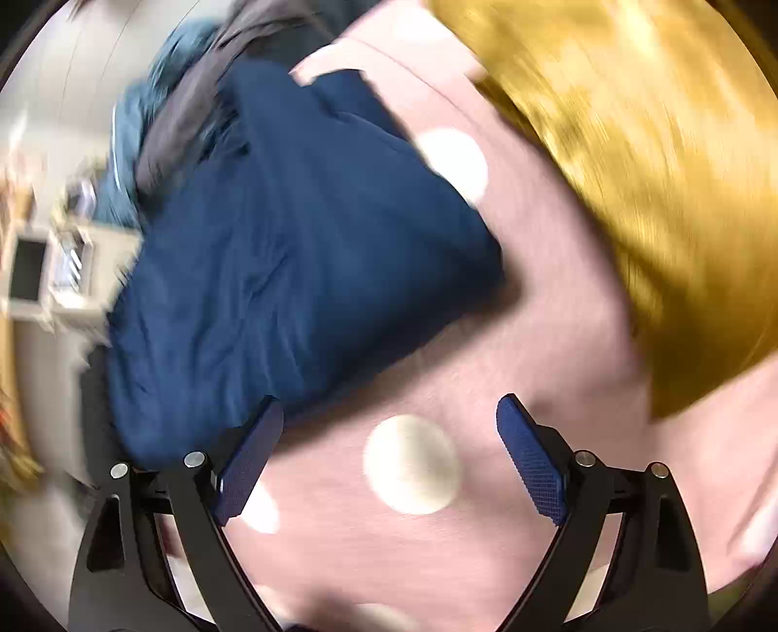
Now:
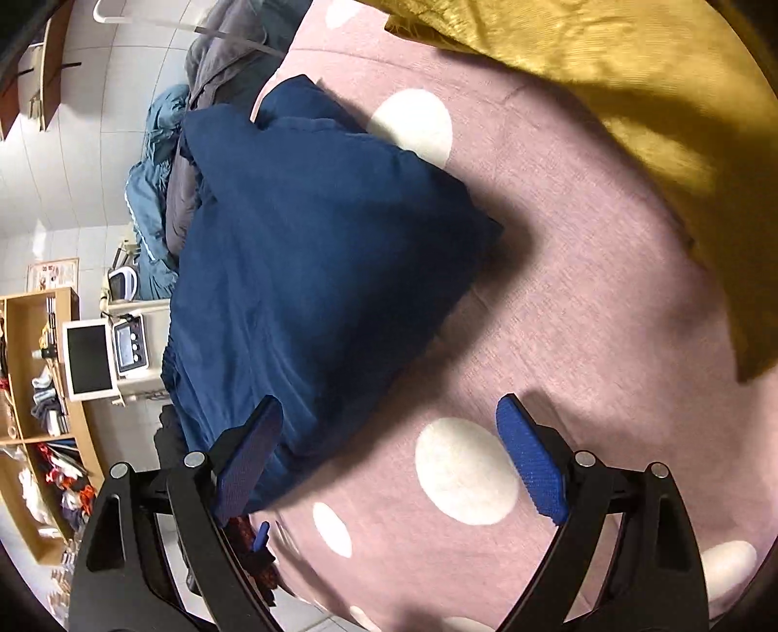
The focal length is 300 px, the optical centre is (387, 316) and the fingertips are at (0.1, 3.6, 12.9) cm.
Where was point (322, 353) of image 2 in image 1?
[345, 343]
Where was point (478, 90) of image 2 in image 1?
[519, 164]
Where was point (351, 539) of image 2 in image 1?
[277, 516]
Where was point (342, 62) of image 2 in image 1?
[402, 77]
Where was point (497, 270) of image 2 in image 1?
[486, 308]
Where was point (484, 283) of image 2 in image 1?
[473, 315]
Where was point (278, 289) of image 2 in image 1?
[323, 275]
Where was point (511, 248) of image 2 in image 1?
[501, 296]
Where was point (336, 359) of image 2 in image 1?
[355, 351]
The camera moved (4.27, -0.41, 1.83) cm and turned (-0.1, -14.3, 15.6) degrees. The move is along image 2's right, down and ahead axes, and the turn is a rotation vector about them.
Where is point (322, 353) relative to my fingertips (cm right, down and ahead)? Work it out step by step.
Match in image 1: (345, 343)
Lens distortion: small
Corrected for the turn = (345, 343) rotated by (0.1, 14.3, -15.6) degrees = (428, 343)
Parallax in x = 428 - 322 = 106 px
Pixels from centre = 428 - 387 = 41 px
Depth = (focal length * move right - pixels from centre * move ahead) / parallax = (300 * 4.27 - 41 * 1.83) / 106 = (1281 - 75.03) / 106 = 1205.97 / 106 = 11.4 cm
Right of the camera = (x - centre x) * depth / focal length = (322 - 387) * 11.4 / 300 = -2.5 cm
Down from the camera = (y - centre y) * depth / focal length = (353 - 316) * 11.4 / 300 = 1.4 cm
Offset = (right, down, depth) - fingertips = (-2.5, 1.4, 11.4) - (0.1, 3.6, 12.9) = (-2.6, -2.2, -1.5) cm
Would closing now pinch that exact spot? no
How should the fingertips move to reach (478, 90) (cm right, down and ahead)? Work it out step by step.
Match in image 1: (519, 164)
Lens distortion: significant, but it mostly cancels in the depth
Corrected for the turn = (519, 164) rotated by (0.1, 14.3, -15.6) degrees = (564, 97)
Parallax in x = 564 - 478 = 86 px
Pixels from centre = 564 - 387 = 177 px
Depth = (focal length * move right - pixels from centre * move ahead) / parallax = (300 * 4.27 - 177 * 1.83) / 86 = (1281 - 323.91) / 86 = 957.09 / 86 = 11.1 cm
Right of the camera: about 4.5 cm
Down from the camera: about -11.1 cm
Offset = (right, down, depth) - fingertips = (4.5, -11.1, 11.1) - (0.1, 3.6, 12.9) = (4.4, -14.7, -1.8) cm
Would closing now pinch that exact spot? no
